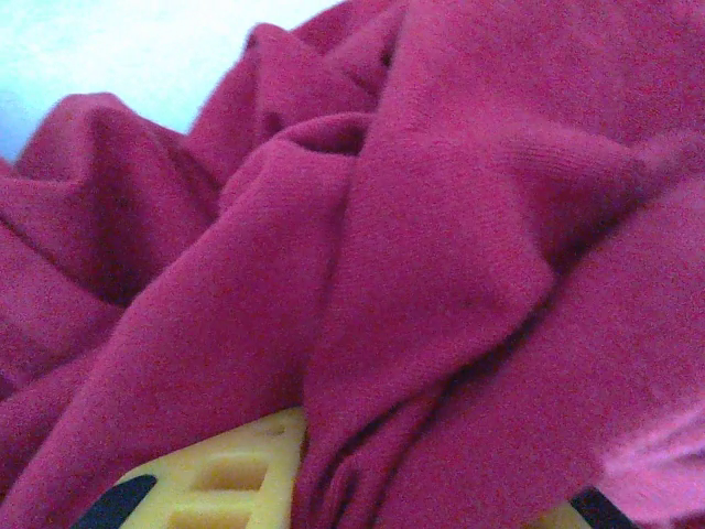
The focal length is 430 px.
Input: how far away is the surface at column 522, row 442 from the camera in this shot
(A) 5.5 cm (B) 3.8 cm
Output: (A) 5.5 cm
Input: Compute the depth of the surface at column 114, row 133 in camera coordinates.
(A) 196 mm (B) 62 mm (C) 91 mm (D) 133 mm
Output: (C) 91 mm
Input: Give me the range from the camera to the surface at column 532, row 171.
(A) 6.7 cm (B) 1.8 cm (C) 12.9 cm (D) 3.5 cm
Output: (A) 6.7 cm
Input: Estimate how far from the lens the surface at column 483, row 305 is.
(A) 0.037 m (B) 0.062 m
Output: (B) 0.062 m
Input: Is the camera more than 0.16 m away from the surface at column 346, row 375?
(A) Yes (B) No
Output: (B) No
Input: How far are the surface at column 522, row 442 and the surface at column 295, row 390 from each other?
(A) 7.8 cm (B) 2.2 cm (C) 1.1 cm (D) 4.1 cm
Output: (D) 4.1 cm
